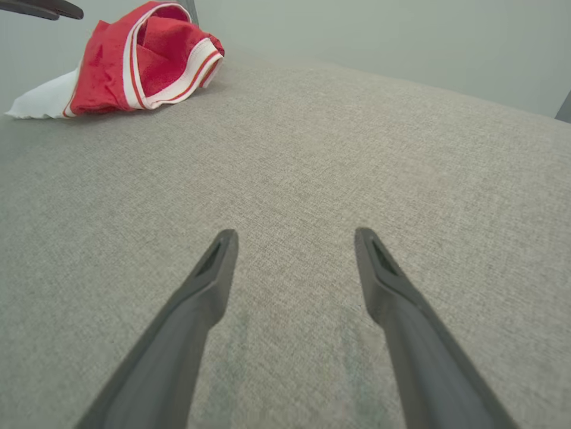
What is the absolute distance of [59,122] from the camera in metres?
0.300

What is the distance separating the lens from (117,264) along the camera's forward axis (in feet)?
0.549

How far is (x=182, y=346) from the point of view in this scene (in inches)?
2.61

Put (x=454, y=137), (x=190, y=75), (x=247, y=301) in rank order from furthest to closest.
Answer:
1. (x=190, y=75)
2. (x=454, y=137)
3. (x=247, y=301)

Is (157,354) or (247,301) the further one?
(247,301)

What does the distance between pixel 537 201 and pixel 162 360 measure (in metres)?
0.216

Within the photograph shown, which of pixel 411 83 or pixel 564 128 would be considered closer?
pixel 564 128

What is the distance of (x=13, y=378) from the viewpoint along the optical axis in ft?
0.448

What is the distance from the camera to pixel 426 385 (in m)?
0.061

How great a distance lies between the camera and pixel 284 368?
12.2 centimetres

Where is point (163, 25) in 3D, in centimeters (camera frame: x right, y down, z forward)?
(-11.8, -18.2, 27.7)

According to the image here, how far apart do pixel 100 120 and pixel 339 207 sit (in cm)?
26.2

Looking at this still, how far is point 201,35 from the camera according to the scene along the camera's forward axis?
28.4cm

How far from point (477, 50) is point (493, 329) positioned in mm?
573

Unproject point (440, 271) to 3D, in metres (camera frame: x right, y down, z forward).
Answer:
(0.076, 0.028, 0.144)

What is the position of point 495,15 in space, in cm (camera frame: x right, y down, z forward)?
(34.6, -32.8, 46.6)

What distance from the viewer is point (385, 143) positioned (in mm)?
225

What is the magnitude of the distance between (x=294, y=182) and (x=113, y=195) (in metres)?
0.129

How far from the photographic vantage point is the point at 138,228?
183 mm

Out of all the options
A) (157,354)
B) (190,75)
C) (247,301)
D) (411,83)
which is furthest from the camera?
(411,83)

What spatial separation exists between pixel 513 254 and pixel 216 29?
97.9 centimetres

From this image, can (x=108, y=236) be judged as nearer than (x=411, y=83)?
Yes

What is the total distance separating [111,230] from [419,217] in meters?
0.189
